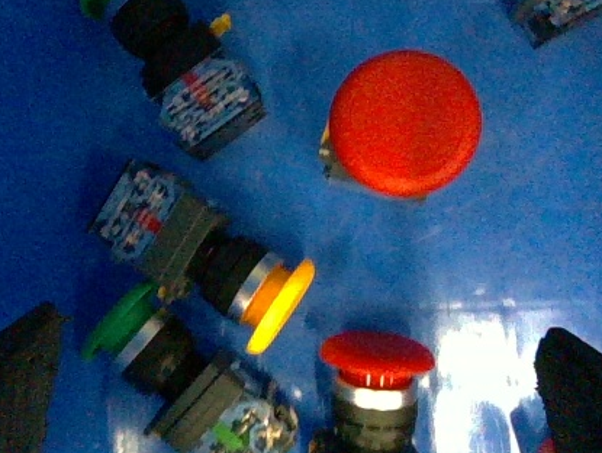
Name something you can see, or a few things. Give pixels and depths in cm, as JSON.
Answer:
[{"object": "red cap", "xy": [403, 125], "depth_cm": 14.3}, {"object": "yellow-capped button", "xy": [280, 305], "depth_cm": 18.7}]

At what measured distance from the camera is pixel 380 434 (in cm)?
18.5

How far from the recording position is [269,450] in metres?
0.19

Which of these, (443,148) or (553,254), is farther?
(553,254)

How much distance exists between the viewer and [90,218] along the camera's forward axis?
0.711ft

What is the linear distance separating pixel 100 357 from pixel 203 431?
0.05 metres

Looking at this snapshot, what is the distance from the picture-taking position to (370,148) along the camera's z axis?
144mm

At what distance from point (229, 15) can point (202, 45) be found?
0.03 m

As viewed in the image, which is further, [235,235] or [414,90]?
[235,235]

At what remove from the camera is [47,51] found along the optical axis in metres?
0.22

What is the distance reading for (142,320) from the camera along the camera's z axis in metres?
0.19

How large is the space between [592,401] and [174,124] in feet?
0.48

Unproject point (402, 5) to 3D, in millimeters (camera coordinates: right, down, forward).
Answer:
(38, -83, 219)

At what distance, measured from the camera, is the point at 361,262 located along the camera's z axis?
0.701 feet

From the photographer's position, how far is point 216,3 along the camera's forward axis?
0.731 ft

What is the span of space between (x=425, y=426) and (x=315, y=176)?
0.316 feet

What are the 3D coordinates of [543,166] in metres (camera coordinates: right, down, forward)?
(0.086, -0.022, 0.214)
